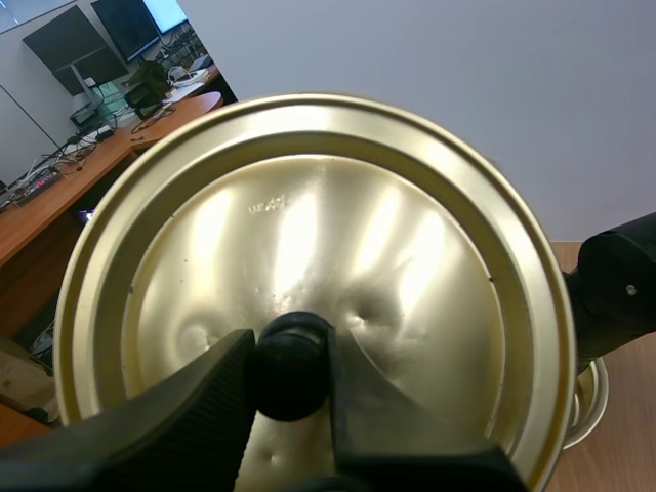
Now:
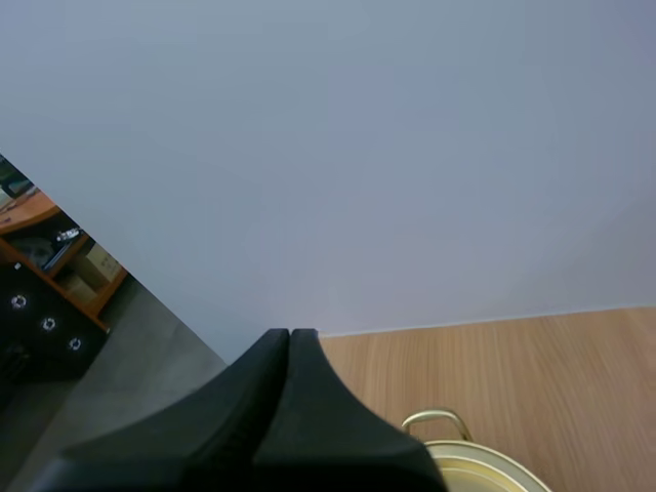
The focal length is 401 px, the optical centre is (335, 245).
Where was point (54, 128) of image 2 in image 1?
[267, 58]
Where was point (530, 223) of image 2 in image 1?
[608, 160]
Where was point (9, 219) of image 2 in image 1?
[142, 138]
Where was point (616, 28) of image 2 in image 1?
out of view
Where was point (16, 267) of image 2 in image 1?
hidden
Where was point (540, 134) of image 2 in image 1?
[628, 87]
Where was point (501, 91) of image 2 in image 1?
[602, 52]
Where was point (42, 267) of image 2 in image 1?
hidden
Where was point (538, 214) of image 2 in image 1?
[616, 153]
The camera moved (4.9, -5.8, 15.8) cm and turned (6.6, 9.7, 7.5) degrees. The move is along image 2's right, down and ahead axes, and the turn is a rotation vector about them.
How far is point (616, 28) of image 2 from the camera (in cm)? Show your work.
Same point in image 1: out of view, so can't triangulate
Depth ~ 24.2 cm
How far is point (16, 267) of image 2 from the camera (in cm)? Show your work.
Same point in image 1: hidden, so can't triangulate
Depth ~ 173.0 cm
